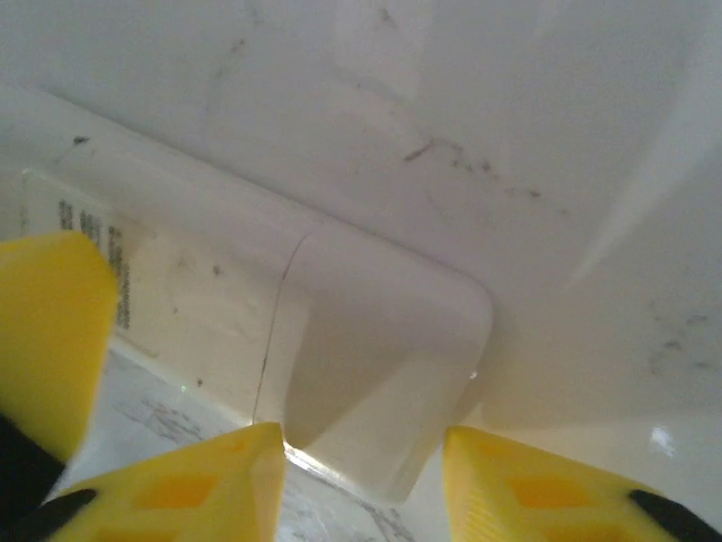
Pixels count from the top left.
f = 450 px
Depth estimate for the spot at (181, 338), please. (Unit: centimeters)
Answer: around 9.5cm
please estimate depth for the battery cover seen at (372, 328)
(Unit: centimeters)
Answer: around 8.1cm
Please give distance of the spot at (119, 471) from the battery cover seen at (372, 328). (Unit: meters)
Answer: around 0.047m
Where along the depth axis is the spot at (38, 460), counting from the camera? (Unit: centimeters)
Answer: around 6.7cm
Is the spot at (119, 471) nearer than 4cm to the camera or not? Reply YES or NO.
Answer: NO
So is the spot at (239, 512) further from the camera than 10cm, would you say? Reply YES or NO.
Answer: NO
